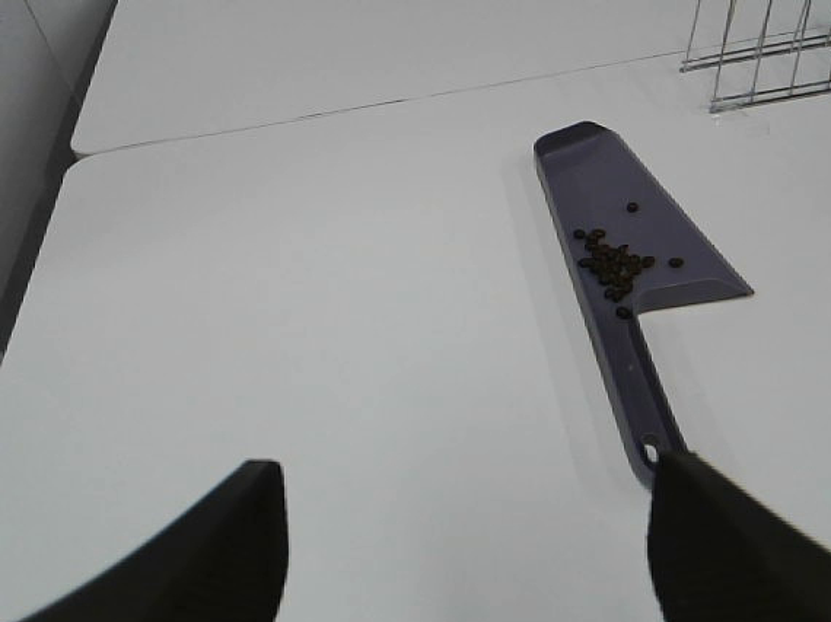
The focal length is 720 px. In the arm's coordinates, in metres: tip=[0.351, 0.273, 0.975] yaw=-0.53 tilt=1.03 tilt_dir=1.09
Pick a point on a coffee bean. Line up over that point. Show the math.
Coffee bean: pixel (613, 262)
Going straight down, the gripper lands: below the picture
Error right in the picture ≈ 0.091 m
Error up in the picture ≈ 0.293 m
Picture right, in the arm's axes = (cos(yaw), sin(yaw)) = (cos(-0.53), sin(-0.53)) = (0.863, -0.506)
Picture up, in the arm's axes = (-sin(yaw), cos(yaw)) = (0.506, 0.863)
Move = error right × picture right + error up × picture up = 0.091 × (0.863, -0.506) + 0.293 × (0.506, 0.863) = (0.227, 0.207) m
Goal = tip + move = (0.351, 0.273) + (0.227, 0.207) = (0.578, 0.480) m
Length of the move = √(0.227² + 0.207²) = 0.307 m
Lined up before moving (within 0.02 m)? 0.307 ≥ 0.02, so no
